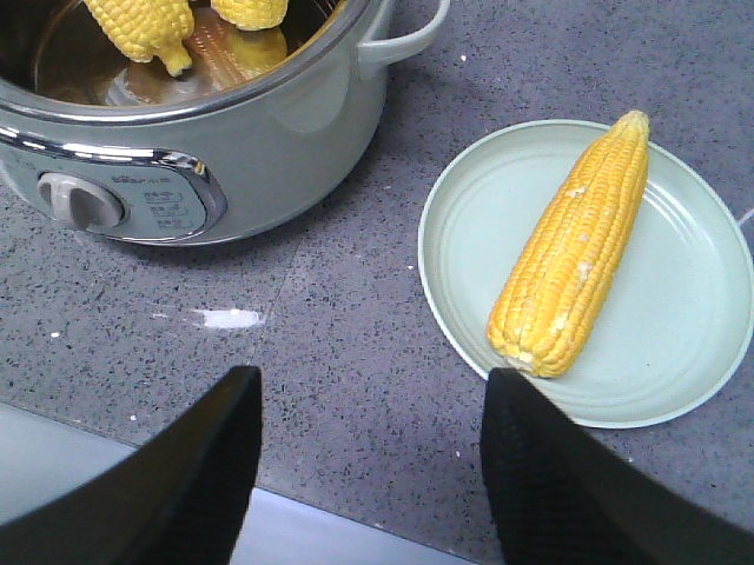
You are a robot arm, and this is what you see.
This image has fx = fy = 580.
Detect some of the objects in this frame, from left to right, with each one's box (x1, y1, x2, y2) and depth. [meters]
- gray electric cooking pot: [0, 0, 450, 246]; 0.287 m
- yellow corn cob: [85, 0, 193, 77]; 0.328 m
- pale green plate: [418, 120, 754, 428]; 0.353 m
- yellow corn cob: [487, 111, 649, 377]; 0.310 m

